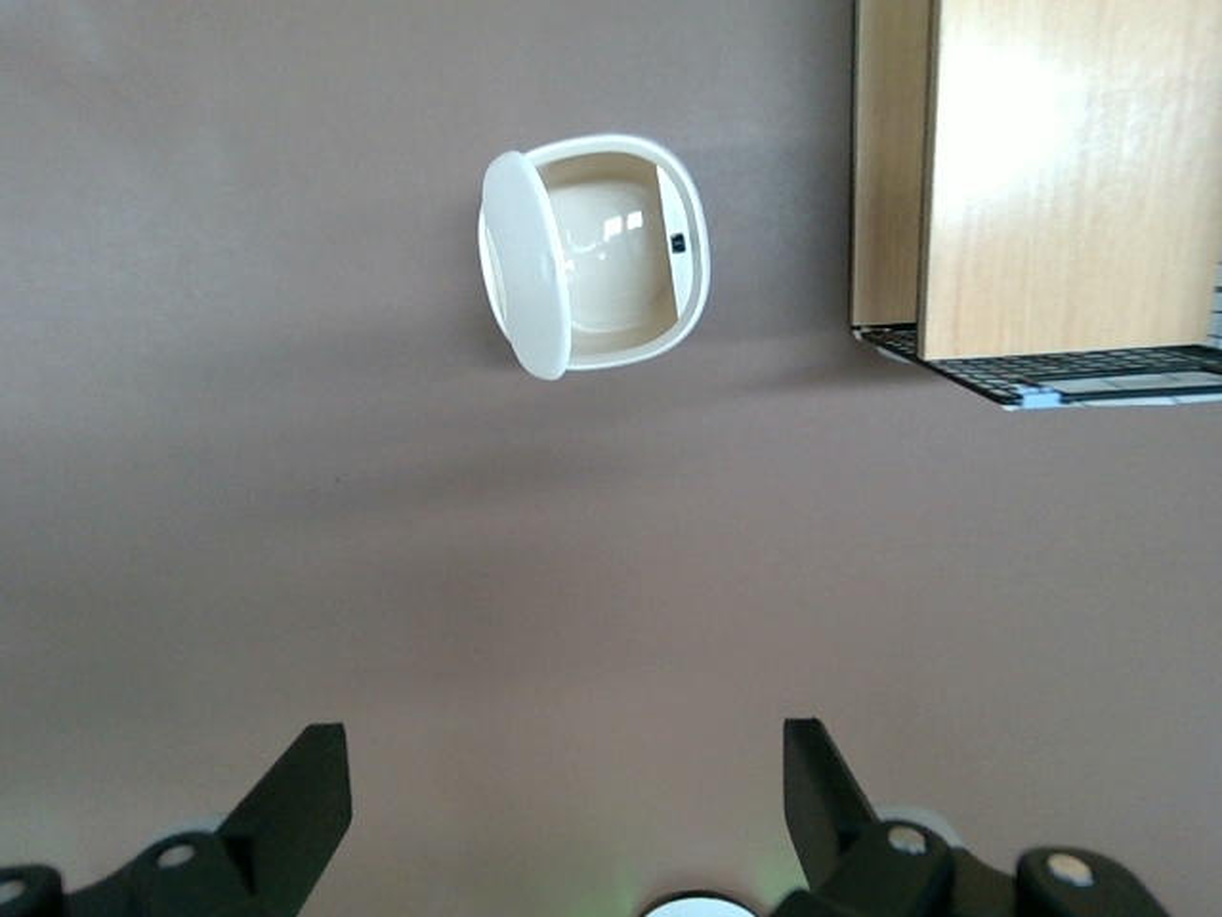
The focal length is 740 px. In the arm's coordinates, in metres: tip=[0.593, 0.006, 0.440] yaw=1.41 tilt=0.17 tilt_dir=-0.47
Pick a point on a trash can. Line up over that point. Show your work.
Trash can: at (615, 256)
Going straight down, the gripper lands at: (638, 365)
Offset right in the image ≈ -0.014 m
Offset up in the image ≈ 0.083 m
Image right, in the arm's axes = (cos(yaw), sin(yaw)) = (cos(1.41), sin(1.41)) = (0.160, 0.987)
Image up, in the arm's axes = (-sin(yaw), cos(yaw)) = (-0.987, 0.160)
Move = offset right * image right + offset up * image up = -0.014 * (0.160, 0.987) + 0.083 * (-0.987, 0.160) = (-0.084, -0.001) m
Goal = tip + move = (0.593, 0.006) + (-0.084, -0.001) = (0.509, 0.005) m
Length of the move = sqrt((-0.084)^2 + (-0.001)^2) = 0.084 m
Lined up already (within 0.02 m)? 0.084 >= 0.02, so no
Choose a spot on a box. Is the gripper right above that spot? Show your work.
Box: at (1070, 172)
Going straight down, the gripper lands at: (638, 365)
Offset right in the image ≈ 0.232 m
Offset up in the image ≈ 0.125 m
Image right, in the arm's axes = (cos(yaw), sin(yaw)) = (cos(1.41), sin(1.41)) = (0.160, 0.987)
Image up, in the arm's axes = (-sin(yaw), cos(yaw)) = (-0.987, 0.160)
Move = offset right * image right + offset up * image up = 0.232 * (0.160, 0.987) + 0.125 * (-0.987, 0.160) = (-0.086, 0.249) m
Goal = tip + move = (0.593, 0.006) + (-0.086, 0.249) = (0.507, 0.255) m
Length of the move = sqrt((-0.086)^2 + 0.249^2) = 0.263 m
Lined up (within 0.02 m)? 0.263 >= 0.02, so no
